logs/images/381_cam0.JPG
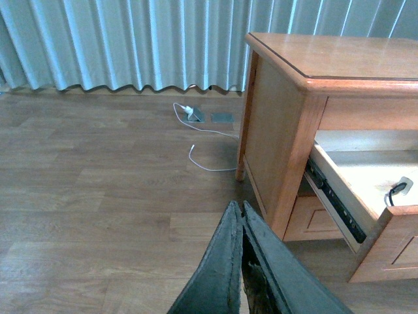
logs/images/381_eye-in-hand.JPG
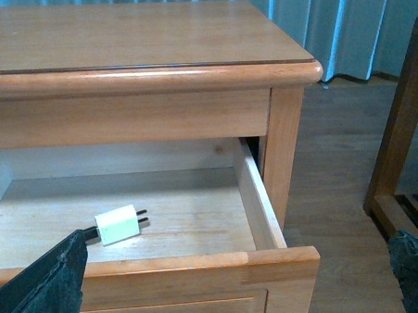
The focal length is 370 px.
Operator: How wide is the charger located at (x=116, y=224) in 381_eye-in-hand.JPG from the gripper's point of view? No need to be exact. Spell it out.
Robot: four centimetres
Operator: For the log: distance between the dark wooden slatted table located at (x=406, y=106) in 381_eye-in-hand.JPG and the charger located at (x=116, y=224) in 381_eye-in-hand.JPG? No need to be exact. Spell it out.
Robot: sixty-eight centimetres
